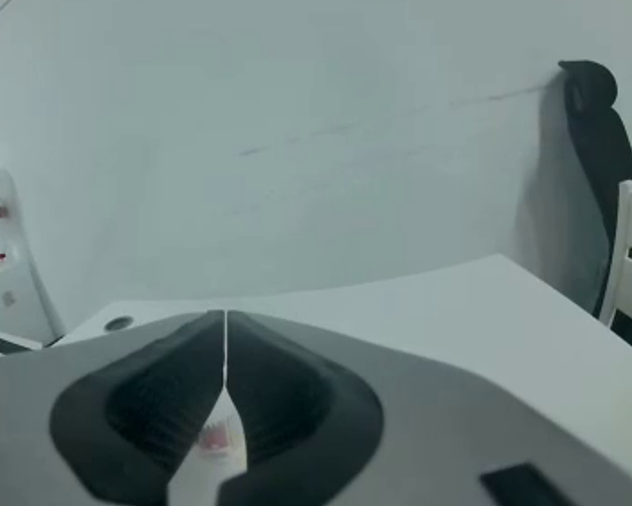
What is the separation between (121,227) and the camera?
770mm

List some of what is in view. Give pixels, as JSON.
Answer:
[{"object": "black office chair", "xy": [595, 146]}]

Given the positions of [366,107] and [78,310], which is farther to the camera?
[78,310]

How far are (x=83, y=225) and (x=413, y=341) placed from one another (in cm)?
105.1

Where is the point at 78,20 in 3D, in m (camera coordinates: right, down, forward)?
(-0.807, -0.796, 0.481)

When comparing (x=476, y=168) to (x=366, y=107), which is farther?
(x=476, y=168)

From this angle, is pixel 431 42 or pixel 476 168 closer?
pixel 431 42

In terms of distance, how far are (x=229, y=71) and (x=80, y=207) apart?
0.739 metres

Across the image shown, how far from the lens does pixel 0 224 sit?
2.249 feet

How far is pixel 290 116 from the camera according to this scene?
0.670m

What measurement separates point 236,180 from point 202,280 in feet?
1.125

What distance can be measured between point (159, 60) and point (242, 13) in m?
0.295

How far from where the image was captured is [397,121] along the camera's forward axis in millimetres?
688

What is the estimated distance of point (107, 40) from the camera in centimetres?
53.0

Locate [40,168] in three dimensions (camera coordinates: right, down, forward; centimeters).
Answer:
(-105.8, -26.8, 67.8)

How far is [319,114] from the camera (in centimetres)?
67.2

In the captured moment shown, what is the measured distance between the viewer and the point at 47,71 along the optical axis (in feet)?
1.761

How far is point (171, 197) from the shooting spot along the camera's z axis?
0.737 metres
